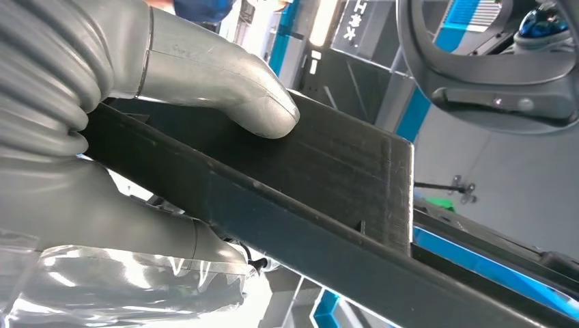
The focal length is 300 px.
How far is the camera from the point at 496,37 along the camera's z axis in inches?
9.46

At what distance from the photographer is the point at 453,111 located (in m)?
0.24

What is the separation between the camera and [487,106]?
0.22 metres

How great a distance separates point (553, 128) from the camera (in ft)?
0.63

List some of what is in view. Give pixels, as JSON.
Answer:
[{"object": "block", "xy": [328, 178]}]
